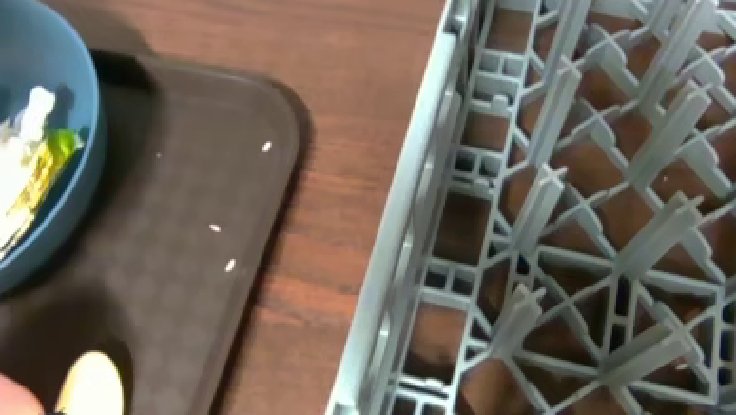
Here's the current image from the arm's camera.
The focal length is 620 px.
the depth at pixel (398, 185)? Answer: 23.7 centimeters.
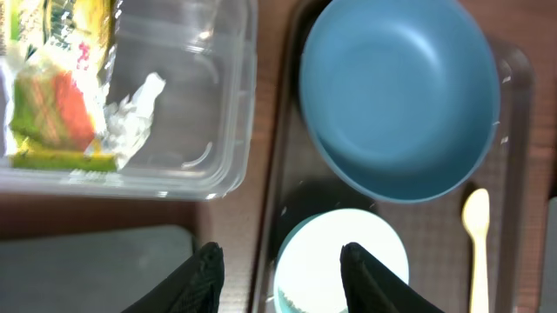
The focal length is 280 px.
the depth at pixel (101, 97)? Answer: 18.0 centimeters.
